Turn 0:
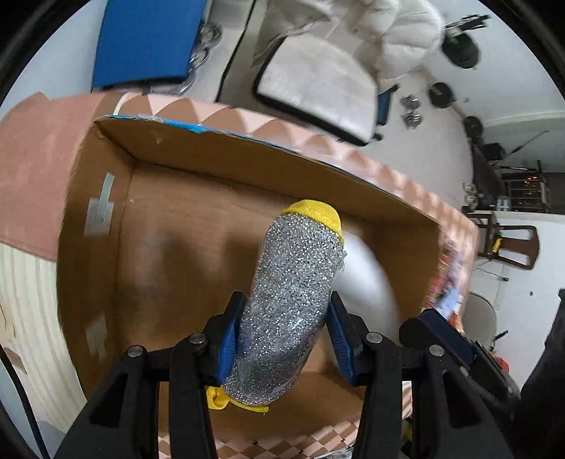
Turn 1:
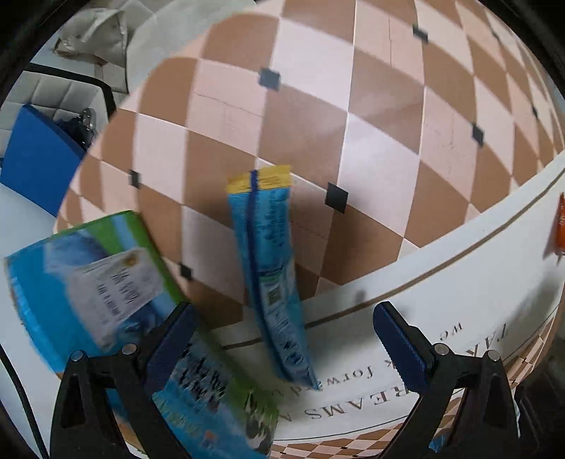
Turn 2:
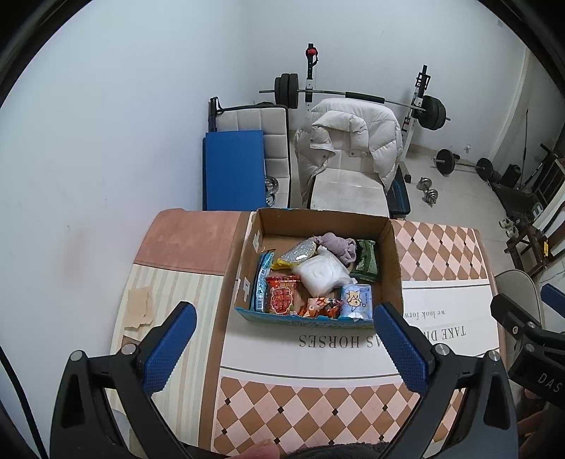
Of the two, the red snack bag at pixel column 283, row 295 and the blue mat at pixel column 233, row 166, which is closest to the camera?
the red snack bag
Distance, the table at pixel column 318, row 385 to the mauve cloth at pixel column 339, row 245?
33.6cm
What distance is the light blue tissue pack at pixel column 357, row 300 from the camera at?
45.9cm
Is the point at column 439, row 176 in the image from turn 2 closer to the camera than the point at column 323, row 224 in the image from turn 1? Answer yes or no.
no
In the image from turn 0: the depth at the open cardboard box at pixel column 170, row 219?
20.0cm
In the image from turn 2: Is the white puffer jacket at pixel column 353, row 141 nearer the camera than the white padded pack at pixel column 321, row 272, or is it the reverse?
the white padded pack
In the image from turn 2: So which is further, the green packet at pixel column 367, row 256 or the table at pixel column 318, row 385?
the green packet
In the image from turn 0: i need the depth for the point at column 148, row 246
19.6cm
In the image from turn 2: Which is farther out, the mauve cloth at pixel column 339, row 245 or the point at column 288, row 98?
the point at column 288, row 98
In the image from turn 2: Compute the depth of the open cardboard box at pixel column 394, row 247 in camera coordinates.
45.1cm
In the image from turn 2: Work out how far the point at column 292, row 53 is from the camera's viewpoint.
138.6cm
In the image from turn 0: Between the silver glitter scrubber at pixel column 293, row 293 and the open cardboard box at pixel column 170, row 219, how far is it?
16.7cm
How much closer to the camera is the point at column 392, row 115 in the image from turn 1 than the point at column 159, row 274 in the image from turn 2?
45.9cm
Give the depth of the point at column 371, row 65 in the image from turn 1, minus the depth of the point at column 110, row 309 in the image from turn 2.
-36.4cm
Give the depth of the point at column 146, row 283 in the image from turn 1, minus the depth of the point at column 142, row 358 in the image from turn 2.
6.0cm
